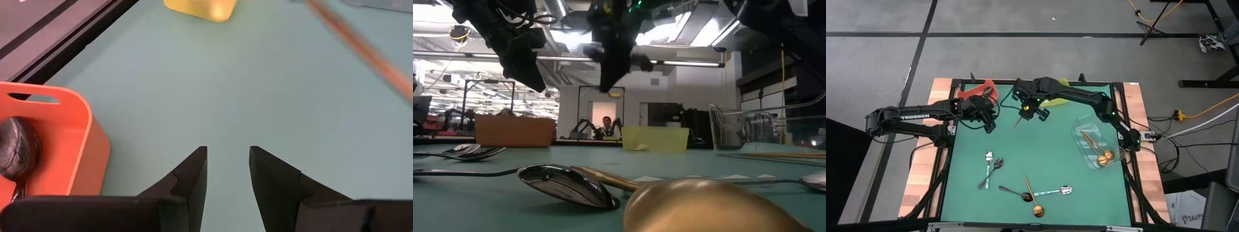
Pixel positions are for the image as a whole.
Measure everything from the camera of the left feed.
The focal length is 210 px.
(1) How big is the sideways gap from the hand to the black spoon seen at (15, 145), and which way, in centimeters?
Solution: left 20.3 cm
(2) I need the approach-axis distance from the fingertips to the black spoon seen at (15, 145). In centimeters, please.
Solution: 8.8 cm
